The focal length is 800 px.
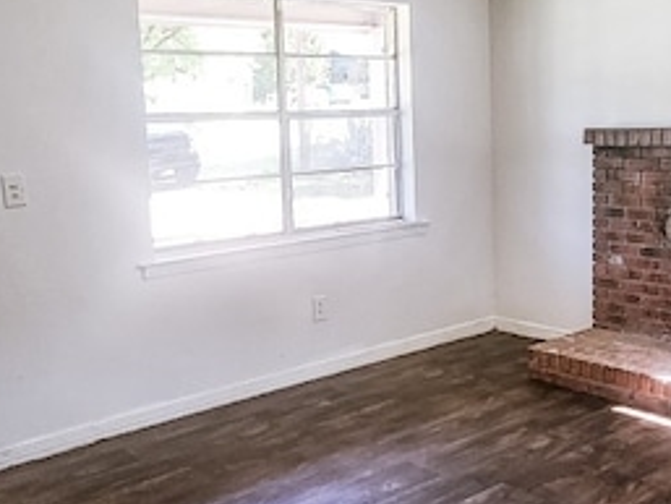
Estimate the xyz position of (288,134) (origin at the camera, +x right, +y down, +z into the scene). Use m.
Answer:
(-0.25, -0.64, 4.31)

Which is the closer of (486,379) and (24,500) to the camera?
(24,500)

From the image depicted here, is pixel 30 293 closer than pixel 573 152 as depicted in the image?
Yes

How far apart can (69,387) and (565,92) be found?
3.22m

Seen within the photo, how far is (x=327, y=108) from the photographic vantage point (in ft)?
14.8

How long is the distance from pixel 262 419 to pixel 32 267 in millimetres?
1287

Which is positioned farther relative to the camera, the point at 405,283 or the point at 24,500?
the point at 405,283

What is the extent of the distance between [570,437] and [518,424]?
261mm

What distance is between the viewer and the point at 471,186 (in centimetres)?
514

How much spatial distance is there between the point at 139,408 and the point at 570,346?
226cm

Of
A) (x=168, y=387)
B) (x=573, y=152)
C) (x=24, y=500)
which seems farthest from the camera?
(x=573, y=152)

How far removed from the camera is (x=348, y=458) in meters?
3.41

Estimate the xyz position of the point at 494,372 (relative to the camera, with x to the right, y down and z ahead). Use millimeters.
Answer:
(891, 669, 4475)

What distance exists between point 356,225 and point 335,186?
26 cm

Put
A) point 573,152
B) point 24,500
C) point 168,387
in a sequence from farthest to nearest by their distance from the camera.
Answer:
1. point 573,152
2. point 168,387
3. point 24,500

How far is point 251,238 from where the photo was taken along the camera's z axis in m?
4.24

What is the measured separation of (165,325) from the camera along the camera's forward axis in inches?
153

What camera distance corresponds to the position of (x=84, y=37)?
137 inches

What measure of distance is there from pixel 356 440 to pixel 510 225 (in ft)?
7.06

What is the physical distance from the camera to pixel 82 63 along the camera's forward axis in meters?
3.50

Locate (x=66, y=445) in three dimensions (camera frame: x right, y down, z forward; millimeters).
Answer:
(-1204, 863, 3601)

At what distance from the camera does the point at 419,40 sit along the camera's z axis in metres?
4.75

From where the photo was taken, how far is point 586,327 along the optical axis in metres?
4.78
